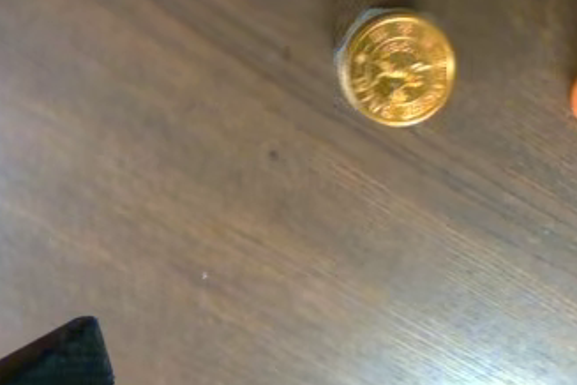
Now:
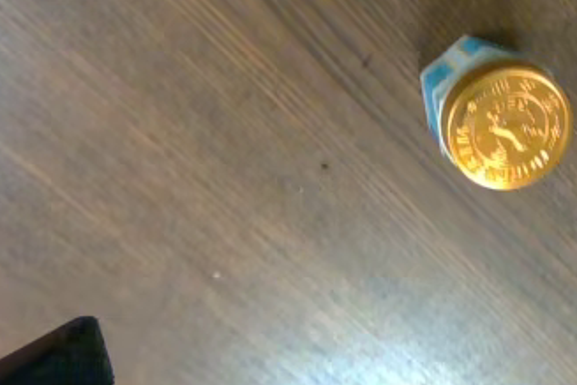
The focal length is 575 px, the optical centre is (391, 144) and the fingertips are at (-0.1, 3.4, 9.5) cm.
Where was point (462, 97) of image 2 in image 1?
[351, 53]
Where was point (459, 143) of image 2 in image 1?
[359, 93]
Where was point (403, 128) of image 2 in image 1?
[332, 103]
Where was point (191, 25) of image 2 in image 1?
[128, 58]
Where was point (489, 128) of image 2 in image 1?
[381, 73]
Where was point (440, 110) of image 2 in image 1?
[342, 71]
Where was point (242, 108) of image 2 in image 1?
[189, 119]
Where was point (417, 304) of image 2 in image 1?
[393, 264]
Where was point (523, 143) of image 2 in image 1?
[415, 80]
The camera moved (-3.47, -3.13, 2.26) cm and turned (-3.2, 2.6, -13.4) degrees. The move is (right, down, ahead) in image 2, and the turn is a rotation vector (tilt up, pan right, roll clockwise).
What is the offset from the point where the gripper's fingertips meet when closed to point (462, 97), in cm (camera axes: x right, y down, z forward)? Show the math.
Match in image 1: (351, 53)
Lens distortion: small
With the camera's turn undone = (351, 53) rotated by (3.2, -2.6, 13.4) degrees = (351, 10)
Parallax in x = 351 − 462 = -111 px
Pixels from centre = 351 − 391 = -40 px
Depth = (focal length × move right − pixels from centre × move ahead) ÷ parallax = (575 × (-3.47) − (-40) × 2.26) ÷ (-111) = (-1995.25 − (-90.4)) ÷ (-111) = -1904.85 ÷ (-111) = 17.2 cm
Right of the camera = (x − centre x) × depth ÷ focal length = (462 − 391) × 17.2 ÷ 575 = 2.1 cm
Down from the camera = (y − centre y) × depth ÷ focal length = (97 − 144) × 17.2 ÷ 575 = -1.4 cm
From the fingertips = (right, down, depth) − fingertips = (2.1, -1.4, 17.2) − (-0.1, 3.4, 9.5) = (2.2, -4.8, 7.7) cm
Is that point where the fingertips would close? no
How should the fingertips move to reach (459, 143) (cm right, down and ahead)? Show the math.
Match in image 1: (359, 93)
Lens distortion: small
With the camera's turn undone = (359, 93) rotated by (3.2, -2.6, 13.4) degrees = (349, 51)
Parallax in x = 349 − 459 = -110 px
Pixels from centre = 349 − 391 = -42 px
Depth = (focal length × move right − pixels from centre × move ahead) ÷ parallax = (575 × (-3.47) − (-42) × 2.26) ÷ (-110) = (-1995.25 − (-94.92)) ÷ (-110) = -1900.33 ÷ (-110) = 17.3 cm
Right of the camera = (x − centre x) × depth ÷ focal length = (459 − 391) × 17.3 ÷ 575 = 2.0 cm
Down from the camera = (y − centre y) × depth ÷ focal length = (143 − 144) × 17.3 ÷ 575 = 0.0 cm
From the fingertips = (right, down, depth) − fingertips = (2.0, 0.0, 17.3) − (-0.1, 3.4, 9.5) = (2.1, -3.4, 7.8) cm
Is that point where the fingertips would close? no
